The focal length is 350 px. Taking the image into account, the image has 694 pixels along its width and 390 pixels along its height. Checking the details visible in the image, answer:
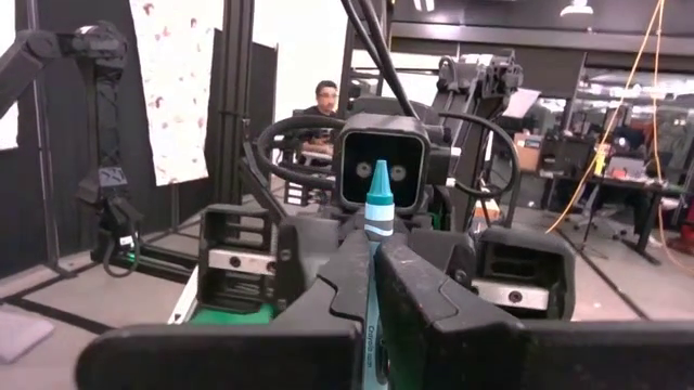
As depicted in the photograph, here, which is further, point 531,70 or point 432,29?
point 432,29

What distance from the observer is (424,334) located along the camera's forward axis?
0.216 ft

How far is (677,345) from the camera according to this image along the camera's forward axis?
36mm

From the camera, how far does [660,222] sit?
3452 mm

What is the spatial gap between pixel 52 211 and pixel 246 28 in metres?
2.215

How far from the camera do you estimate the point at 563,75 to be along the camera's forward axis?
3667 millimetres

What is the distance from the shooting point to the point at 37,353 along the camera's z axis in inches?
24.57

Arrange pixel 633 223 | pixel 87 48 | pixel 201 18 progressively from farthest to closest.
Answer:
pixel 633 223, pixel 201 18, pixel 87 48

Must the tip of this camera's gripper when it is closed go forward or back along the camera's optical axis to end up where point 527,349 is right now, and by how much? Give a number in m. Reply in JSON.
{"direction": "back", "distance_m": 0.072}

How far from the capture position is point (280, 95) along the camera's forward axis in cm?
372.6

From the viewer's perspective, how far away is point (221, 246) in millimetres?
194

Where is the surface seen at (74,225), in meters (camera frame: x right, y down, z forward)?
(-1.682, 0.216, 2.168)

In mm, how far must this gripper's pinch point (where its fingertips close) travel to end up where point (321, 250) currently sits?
52

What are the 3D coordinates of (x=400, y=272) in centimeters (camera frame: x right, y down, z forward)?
(1.3, 1.8, 8.0)

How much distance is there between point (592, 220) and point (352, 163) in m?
4.304

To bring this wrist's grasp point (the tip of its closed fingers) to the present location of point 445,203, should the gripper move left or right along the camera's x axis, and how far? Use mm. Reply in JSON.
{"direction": "right", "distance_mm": 68}

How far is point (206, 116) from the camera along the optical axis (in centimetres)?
286.4

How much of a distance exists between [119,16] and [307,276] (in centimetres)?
260.8

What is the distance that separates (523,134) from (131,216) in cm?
375.0

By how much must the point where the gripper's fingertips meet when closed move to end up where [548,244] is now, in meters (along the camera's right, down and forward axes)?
(0.086, 0.007, 0.057)

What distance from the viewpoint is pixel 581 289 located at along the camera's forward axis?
8.392 feet

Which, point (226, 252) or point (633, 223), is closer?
point (226, 252)

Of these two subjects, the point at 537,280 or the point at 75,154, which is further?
the point at 75,154

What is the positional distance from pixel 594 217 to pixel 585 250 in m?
0.474

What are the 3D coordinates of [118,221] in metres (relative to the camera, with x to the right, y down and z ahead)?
(-0.399, 0.053, 0.618)

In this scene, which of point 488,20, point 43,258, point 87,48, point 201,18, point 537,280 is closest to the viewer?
point 537,280

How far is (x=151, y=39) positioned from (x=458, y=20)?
3.259 meters
